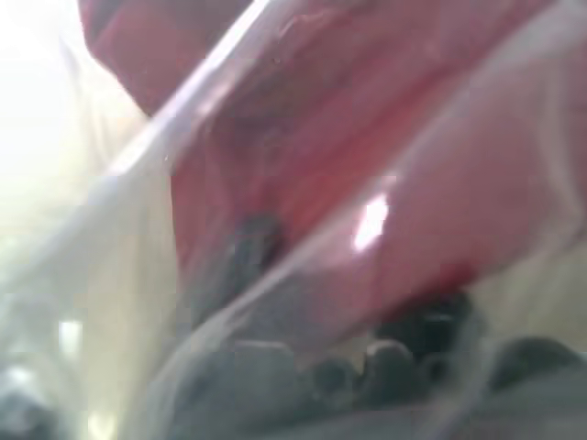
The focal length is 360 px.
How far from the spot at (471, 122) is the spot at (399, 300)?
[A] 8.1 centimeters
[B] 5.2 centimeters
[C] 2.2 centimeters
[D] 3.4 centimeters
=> [A] 8.1 centimeters
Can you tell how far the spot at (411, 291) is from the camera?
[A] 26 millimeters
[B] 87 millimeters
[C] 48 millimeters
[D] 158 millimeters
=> [B] 87 millimeters
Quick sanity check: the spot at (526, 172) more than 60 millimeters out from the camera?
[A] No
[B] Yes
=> [B] Yes
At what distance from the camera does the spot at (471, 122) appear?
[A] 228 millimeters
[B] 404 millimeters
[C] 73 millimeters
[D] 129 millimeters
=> [D] 129 millimeters
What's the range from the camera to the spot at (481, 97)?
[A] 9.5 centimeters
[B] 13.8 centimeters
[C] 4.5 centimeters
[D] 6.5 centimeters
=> [B] 13.8 centimeters
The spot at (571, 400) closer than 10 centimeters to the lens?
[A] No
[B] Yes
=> [B] Yes
